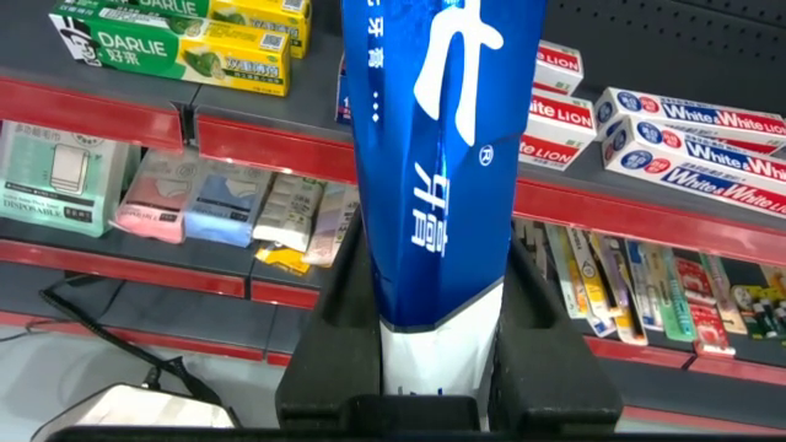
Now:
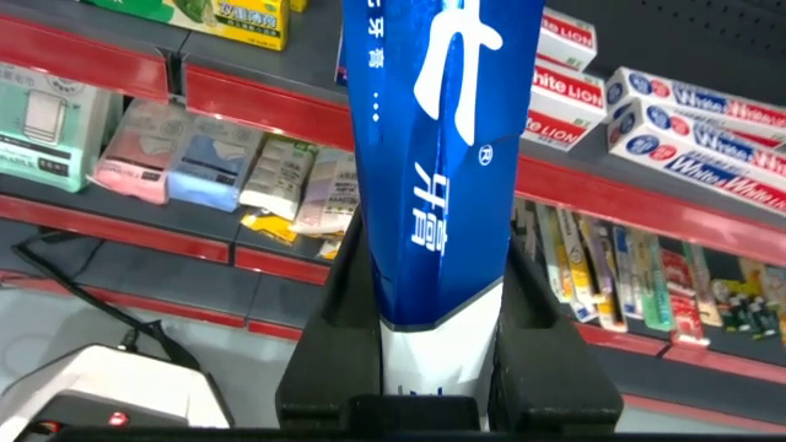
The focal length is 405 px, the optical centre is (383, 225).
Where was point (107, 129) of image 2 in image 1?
[126, 176]
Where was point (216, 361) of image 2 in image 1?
[237, 395]
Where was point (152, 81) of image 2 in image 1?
[166, 132]
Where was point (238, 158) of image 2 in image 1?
[250, 195]
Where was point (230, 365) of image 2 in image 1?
[250, 398]
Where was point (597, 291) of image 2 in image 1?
[613, 305]
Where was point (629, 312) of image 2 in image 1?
[648, 324]
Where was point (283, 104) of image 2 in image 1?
[288, 146]
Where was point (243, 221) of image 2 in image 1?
[257, 255]
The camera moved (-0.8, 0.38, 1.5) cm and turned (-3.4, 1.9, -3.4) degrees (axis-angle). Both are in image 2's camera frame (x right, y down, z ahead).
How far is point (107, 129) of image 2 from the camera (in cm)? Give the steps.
Same point in image 1: (126, 176)
Lens distortion: small
Without the rotation = (126, 176) rotated by (3.4, -1.9, 3.4) degrees = (108, 134)
Shift in y = 134 - 129 = 5 px, too small to triangulate
Estimated depth ≈ 68.0 cm
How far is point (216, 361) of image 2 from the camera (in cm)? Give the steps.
Same point in image 1: (237, 395)
Lens distortion: small
Without the rotation = (237, 395) rotated by (3.4, -1.9, 3.4) degrees = (216, 360)
Shift in y = 360 - 361 = -1 px, too small to triangulate
Estimated depth ≈ 105.0 cm
